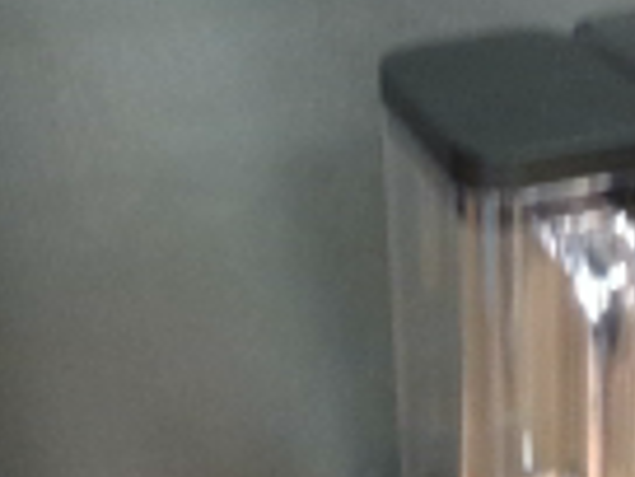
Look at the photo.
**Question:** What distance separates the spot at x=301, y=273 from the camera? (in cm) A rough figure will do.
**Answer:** 73 cm from the camera.

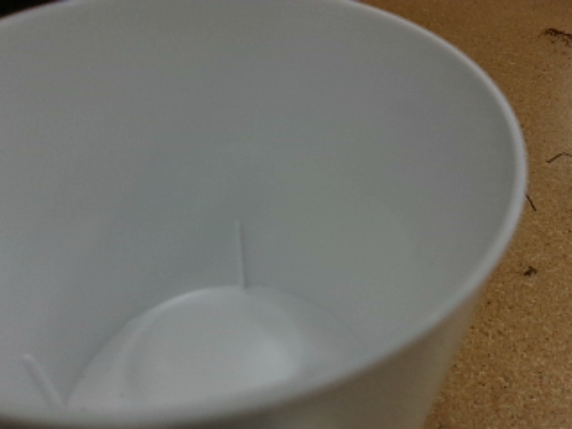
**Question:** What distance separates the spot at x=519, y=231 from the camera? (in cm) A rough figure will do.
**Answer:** 31 cm from the camera.

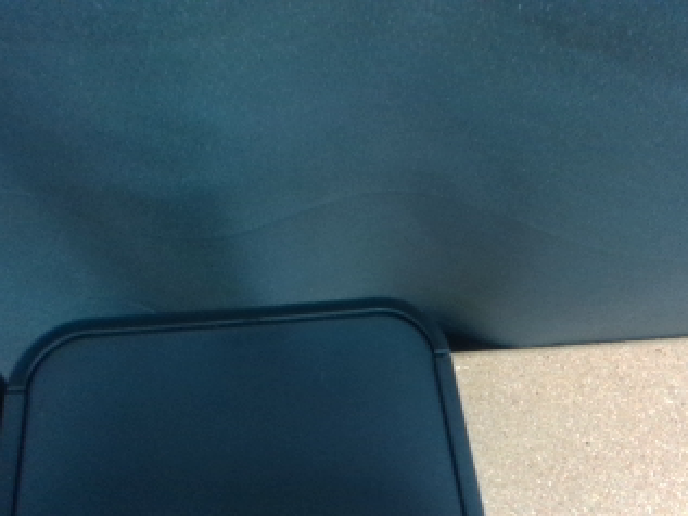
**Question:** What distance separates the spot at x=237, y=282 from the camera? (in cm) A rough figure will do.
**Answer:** 40 cm from the camera.

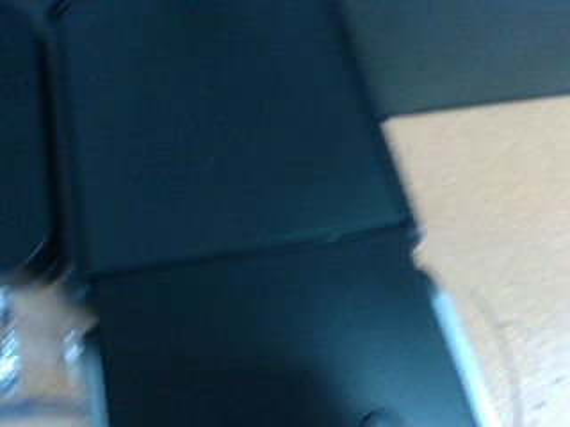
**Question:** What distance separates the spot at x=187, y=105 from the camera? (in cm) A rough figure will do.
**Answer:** 20 cm from the camera.

